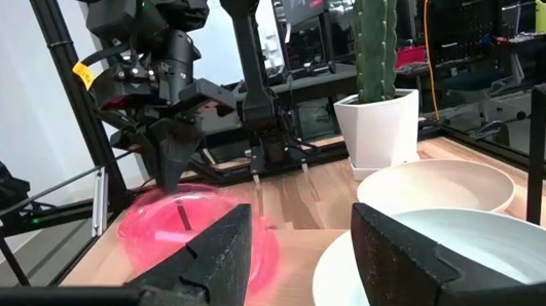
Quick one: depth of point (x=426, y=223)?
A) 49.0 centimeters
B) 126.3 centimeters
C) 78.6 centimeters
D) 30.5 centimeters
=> D) 30.5 centimeters
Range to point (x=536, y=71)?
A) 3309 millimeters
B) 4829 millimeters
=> A) 3309 millimeters
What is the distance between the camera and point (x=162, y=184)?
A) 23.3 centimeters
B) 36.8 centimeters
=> B) 36.8 centimeters
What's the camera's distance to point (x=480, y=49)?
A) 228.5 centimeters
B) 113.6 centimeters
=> A) 228.5 centimeters
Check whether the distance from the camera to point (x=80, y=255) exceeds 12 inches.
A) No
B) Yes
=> B) Yes
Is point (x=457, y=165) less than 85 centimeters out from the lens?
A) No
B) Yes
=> B) Yes
